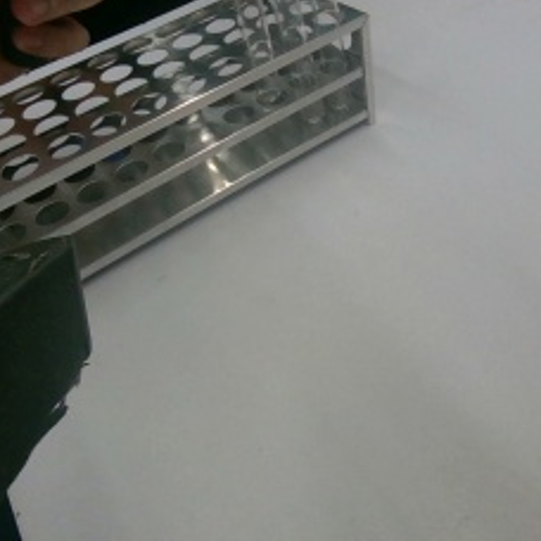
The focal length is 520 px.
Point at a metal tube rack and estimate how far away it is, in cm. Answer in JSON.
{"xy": [96, 155], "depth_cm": 24.7}
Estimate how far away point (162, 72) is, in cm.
28.3
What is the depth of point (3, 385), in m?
0.066
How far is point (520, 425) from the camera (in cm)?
19.7
